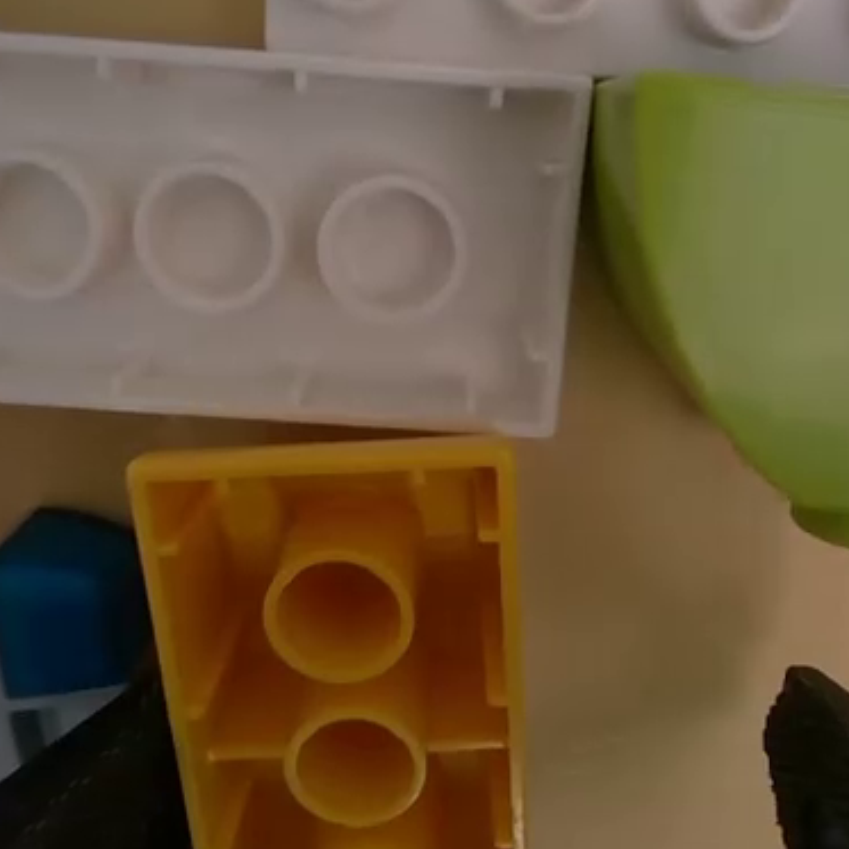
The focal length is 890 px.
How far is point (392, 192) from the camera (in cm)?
8.0
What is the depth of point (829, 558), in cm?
10.4
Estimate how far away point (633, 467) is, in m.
0.100
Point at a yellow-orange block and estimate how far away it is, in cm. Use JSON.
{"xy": [333, 581], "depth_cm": 8.3}
